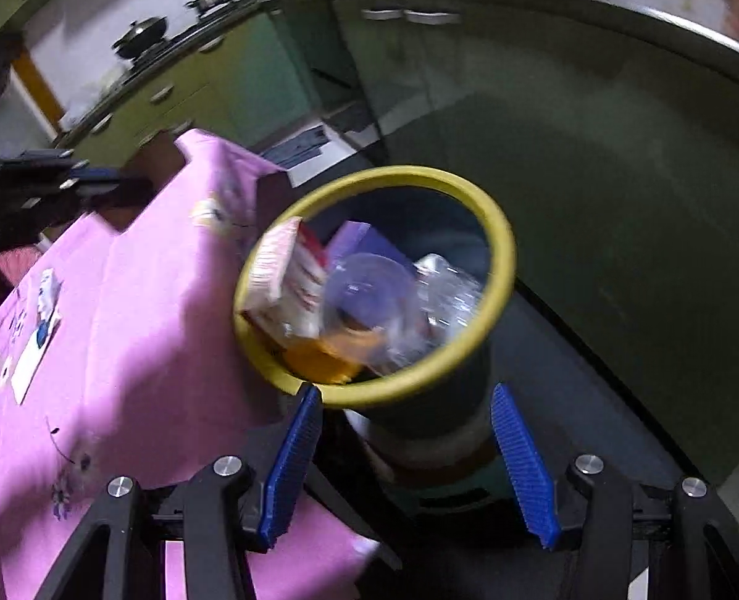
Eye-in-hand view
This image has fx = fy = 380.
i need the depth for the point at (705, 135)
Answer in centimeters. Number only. 23.7
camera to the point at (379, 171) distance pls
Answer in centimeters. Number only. 36.8
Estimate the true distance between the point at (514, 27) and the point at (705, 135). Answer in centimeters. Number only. 29.1
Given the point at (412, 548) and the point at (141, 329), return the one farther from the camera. point at (412, 548)
